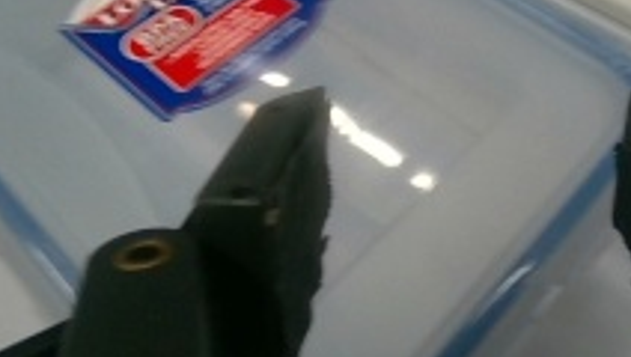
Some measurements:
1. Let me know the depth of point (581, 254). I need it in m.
0.189
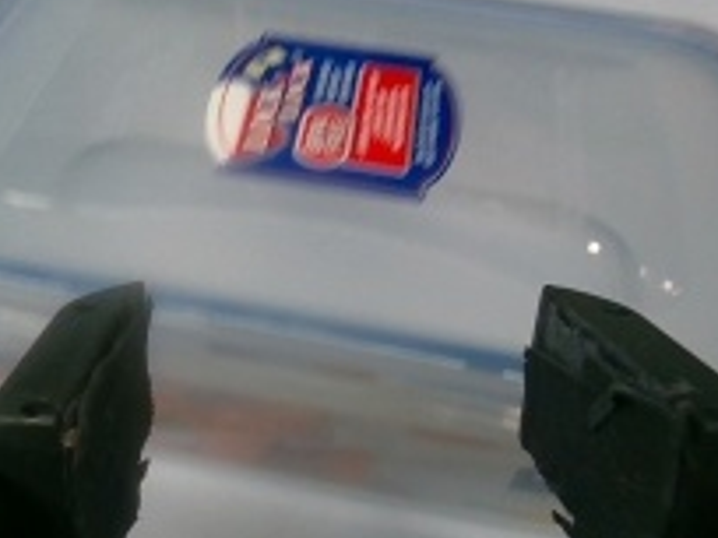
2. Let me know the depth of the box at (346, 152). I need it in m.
0.159
